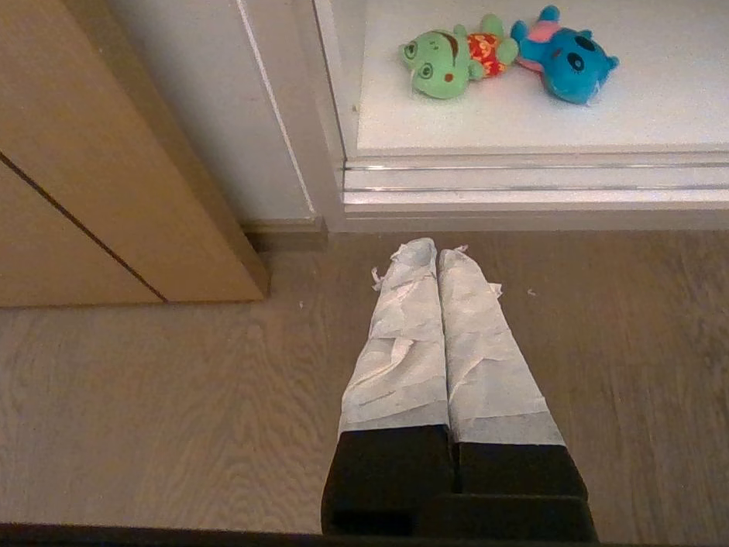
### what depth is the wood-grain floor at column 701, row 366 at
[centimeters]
69.7 centimeters

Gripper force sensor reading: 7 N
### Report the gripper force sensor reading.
7 N

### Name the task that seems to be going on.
Possibly picking up plush toys

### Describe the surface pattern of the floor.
The floor has a brown wood-grain pattern.

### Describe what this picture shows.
A gripper with fingers wrapped in whitish tape points over a brown floor toward a white raised surface where a green and a blue plush toy lie, with a wooden panel at the left.

